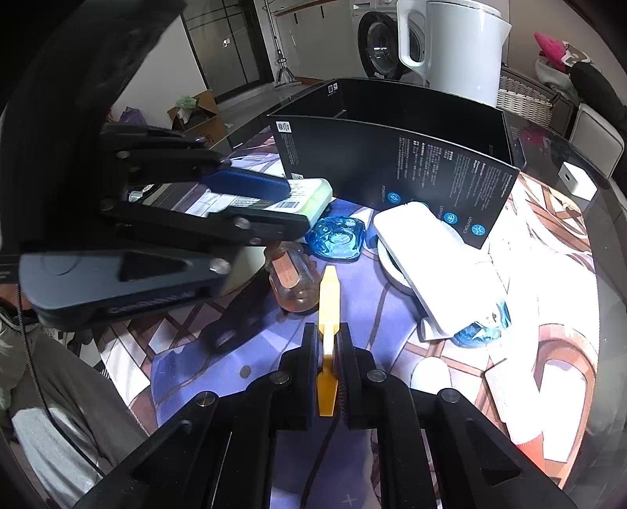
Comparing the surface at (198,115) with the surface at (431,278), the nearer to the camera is the surface at (431,278).
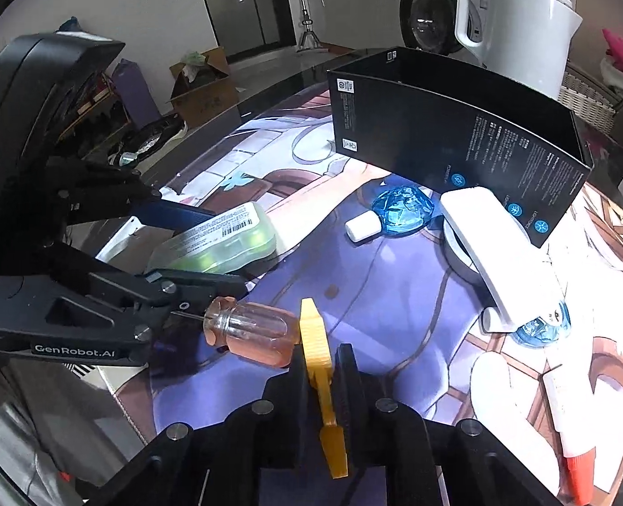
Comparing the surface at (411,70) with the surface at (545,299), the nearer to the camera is the surface at (545,299).
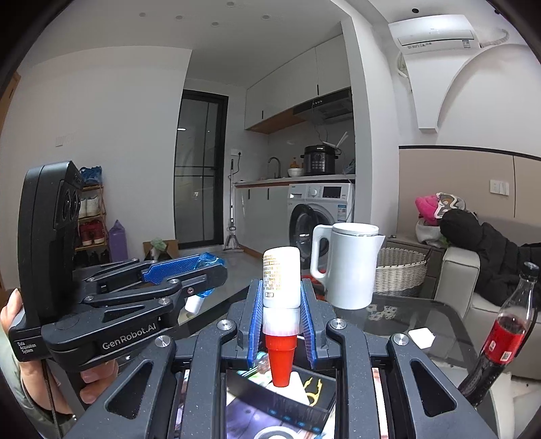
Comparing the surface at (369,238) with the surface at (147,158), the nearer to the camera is the surface at (369,238).
